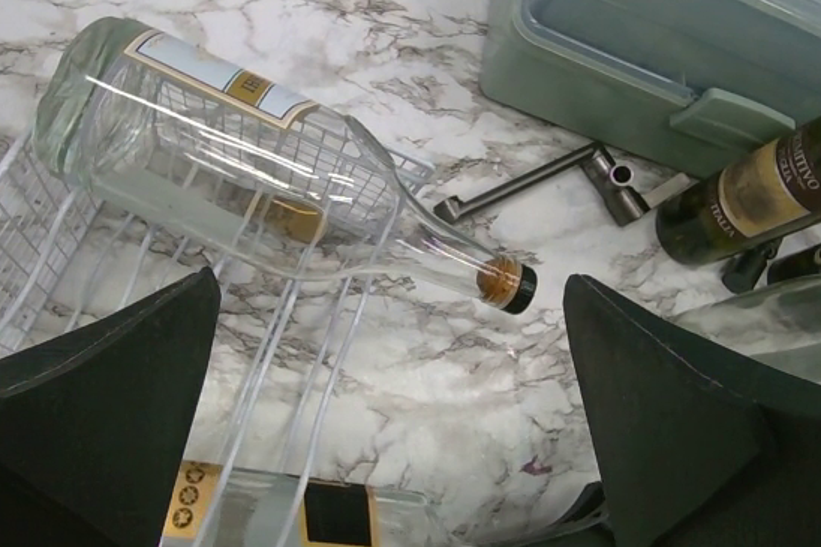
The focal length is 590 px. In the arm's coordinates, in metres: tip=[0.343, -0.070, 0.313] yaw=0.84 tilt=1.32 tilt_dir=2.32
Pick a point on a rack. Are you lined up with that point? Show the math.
Rack: pixel (77, 248)
Going straight down, the gripper lands at: (268, 412)
Gap right in the image ≈ -0.142 m
Gap up in the image ≈ 0.103 m
Image right, in the arm's axes = (cos(yaw), sin(yaw)) = (cos(0.84), sin(0.84)) = (0.667, 0.745)
Image up, in the arm's axes = (-sin(yaw), cos(yaw)) = (-0.745, 0.667)
Move = gap right × image right + gap up × image up = -0.142 × (0.667, 0.745) + 0.103 × (-0.745, 0.667) = (-0.171, -0.037) m
Target = tip + move = (0.343, -0.070) + (-0.171, -0.037) = (0.172, -0.107) m
Distance to move = √((-0.171)² + (-0.037)²) = 0.175 m
Lined up (within 0.02 m)? 0.175 ≥ 0.02, so no
